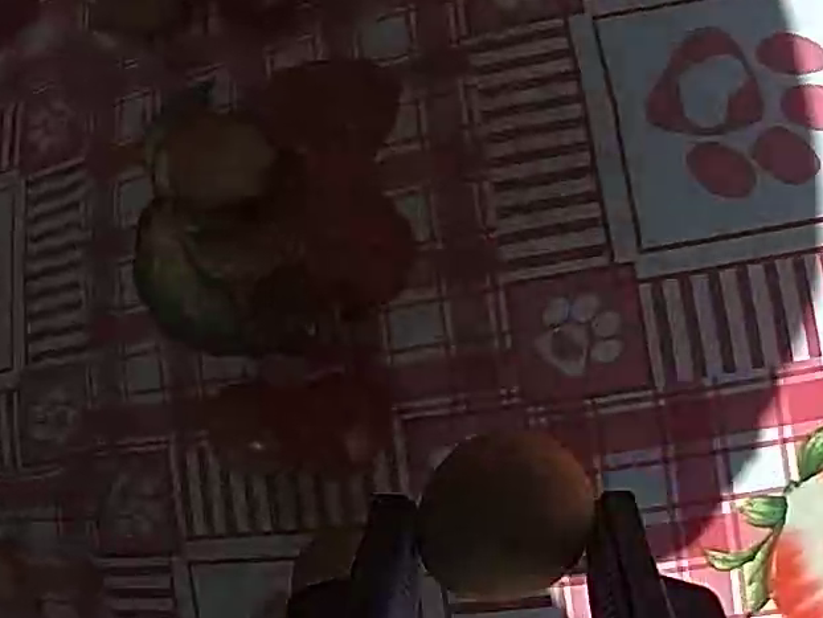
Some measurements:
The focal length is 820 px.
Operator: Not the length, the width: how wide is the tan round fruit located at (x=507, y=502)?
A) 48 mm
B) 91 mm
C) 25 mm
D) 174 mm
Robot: C
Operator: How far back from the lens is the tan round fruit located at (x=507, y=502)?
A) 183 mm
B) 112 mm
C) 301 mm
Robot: B
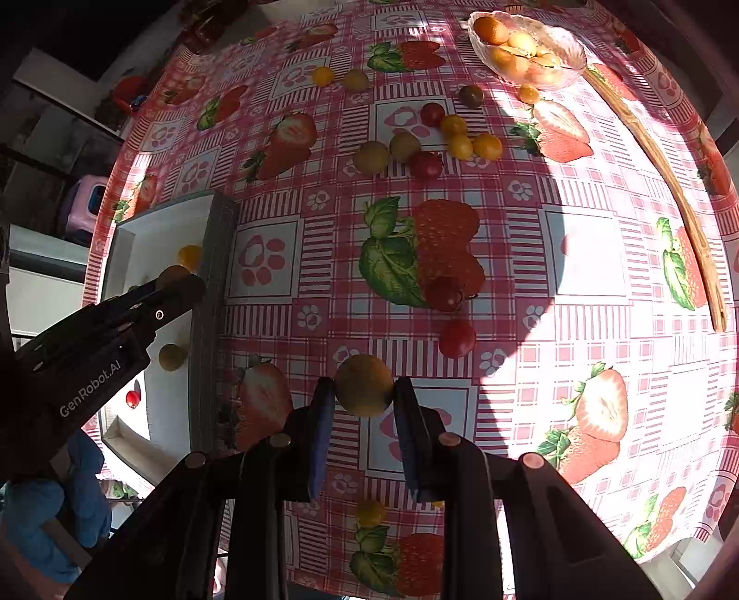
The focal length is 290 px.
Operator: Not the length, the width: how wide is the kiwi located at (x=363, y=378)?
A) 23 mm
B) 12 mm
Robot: A
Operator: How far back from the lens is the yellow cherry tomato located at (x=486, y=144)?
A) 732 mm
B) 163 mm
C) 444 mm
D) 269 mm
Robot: B
